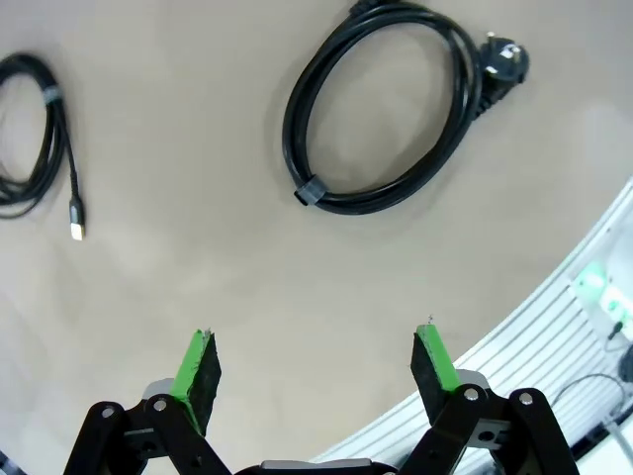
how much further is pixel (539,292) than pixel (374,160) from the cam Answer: ~0.187 metres.
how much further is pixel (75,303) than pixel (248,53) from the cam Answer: ~0.064 metres.
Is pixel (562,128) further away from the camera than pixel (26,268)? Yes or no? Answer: No.
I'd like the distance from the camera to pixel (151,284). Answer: ~0.271 metres.
